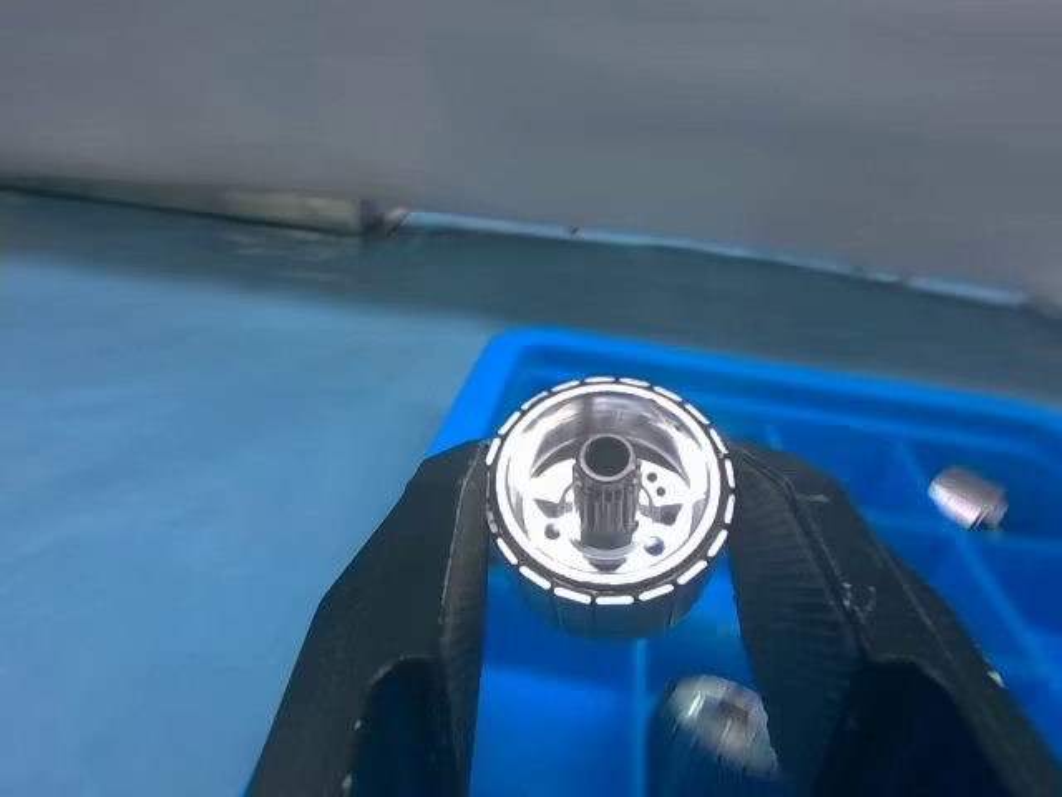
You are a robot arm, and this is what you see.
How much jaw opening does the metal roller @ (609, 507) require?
Close to 3 centimeters.
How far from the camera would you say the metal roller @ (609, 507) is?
Around 9 centimeters.
